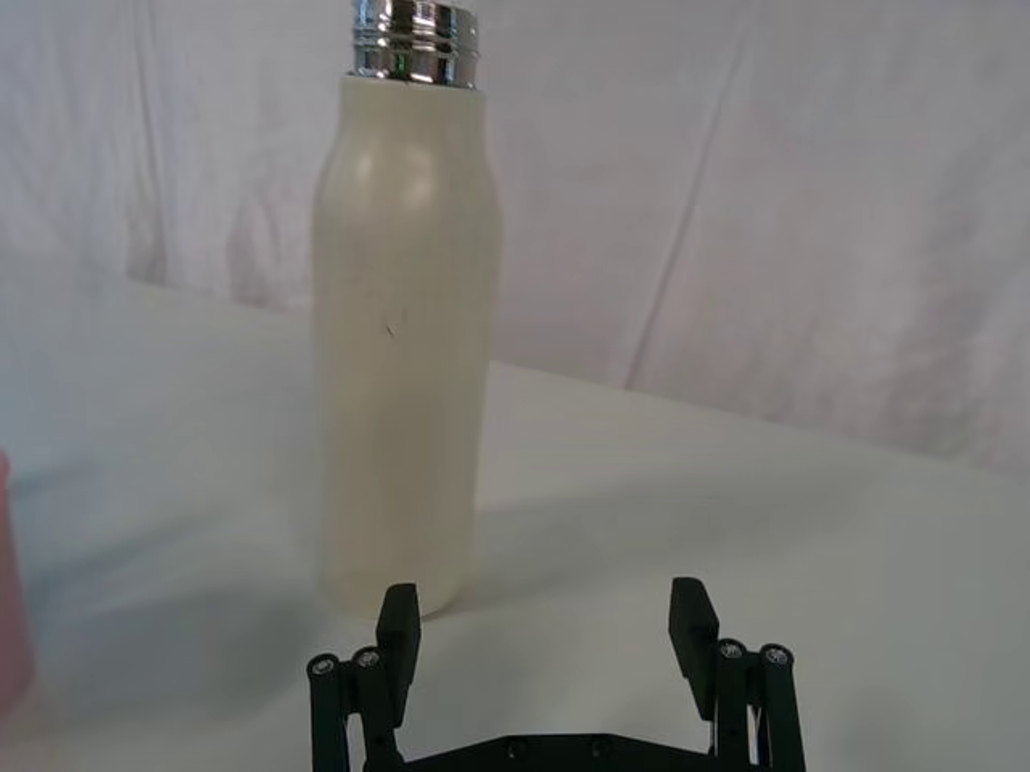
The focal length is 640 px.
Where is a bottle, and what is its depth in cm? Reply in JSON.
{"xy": [406, 240], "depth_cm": 19.7}
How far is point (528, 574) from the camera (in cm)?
30.3
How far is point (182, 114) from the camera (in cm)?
61.3
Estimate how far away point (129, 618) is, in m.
0.25
